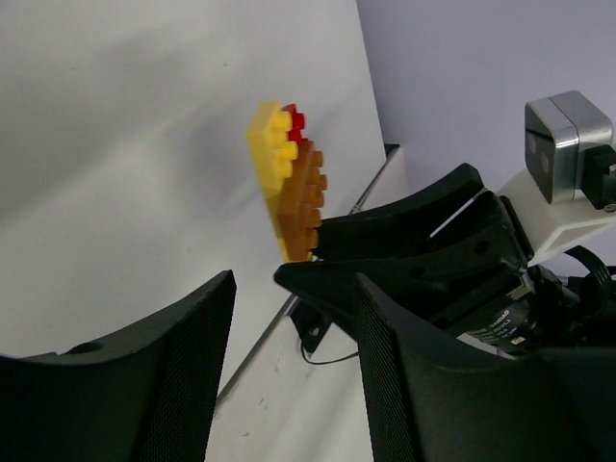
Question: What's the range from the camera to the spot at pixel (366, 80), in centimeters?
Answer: About 54 centimeters

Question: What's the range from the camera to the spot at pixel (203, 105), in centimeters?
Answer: About 31 centimeters

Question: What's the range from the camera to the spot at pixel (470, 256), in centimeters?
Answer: About 17 centimeters

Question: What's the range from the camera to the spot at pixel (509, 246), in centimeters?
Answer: About 17 centimeters

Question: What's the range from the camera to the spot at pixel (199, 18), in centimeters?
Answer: About 29 centimeters

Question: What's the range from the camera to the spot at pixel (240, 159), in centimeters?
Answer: About 35 centimeters

